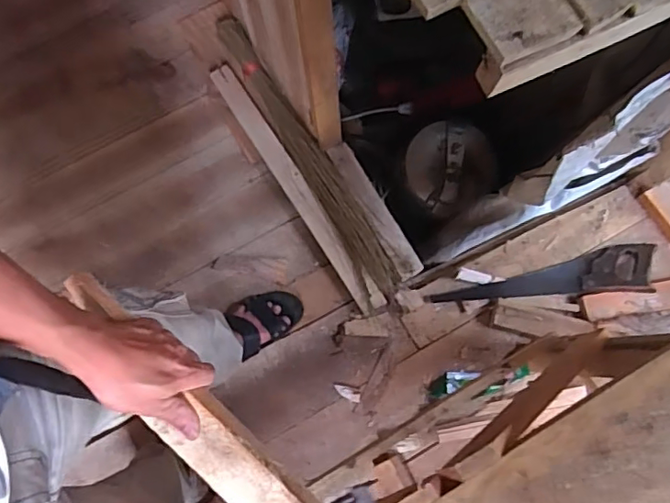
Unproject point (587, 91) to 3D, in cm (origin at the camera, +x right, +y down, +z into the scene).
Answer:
(51.7, -32.8, 115.1)

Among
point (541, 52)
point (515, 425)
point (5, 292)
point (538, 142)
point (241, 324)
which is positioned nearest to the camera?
point (5, 292)

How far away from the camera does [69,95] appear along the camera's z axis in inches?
57.06

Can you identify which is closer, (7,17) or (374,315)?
(374,315)

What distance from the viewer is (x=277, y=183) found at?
4.303 ft

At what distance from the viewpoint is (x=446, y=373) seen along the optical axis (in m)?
1.18

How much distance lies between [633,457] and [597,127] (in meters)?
0.45

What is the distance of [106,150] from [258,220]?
0.42m

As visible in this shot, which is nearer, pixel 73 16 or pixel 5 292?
pixel 5 292

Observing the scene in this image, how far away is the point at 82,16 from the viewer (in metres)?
1.49

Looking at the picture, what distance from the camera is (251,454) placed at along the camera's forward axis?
511mm

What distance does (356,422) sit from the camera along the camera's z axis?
3.856ft

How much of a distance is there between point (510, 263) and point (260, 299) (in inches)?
21.62

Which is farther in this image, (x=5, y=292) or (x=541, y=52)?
(x=541, y=52)

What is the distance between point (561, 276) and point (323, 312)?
511 millimetres

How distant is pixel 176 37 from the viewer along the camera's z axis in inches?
56.08

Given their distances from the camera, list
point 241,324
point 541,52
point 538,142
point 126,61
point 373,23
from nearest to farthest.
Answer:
1. point 541,52
2. point 241,324
3. point 538,142
4. point 126,61
5. point 373,23

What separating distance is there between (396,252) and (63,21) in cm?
109.1

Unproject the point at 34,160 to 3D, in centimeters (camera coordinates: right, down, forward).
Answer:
(-74.0, -22.5, 138.6)

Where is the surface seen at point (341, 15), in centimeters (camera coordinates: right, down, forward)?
(2.1, -71.5, 170.3)

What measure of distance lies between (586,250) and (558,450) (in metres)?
0.75

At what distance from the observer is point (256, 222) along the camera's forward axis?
4.296ft

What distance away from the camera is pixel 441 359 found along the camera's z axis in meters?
1.19
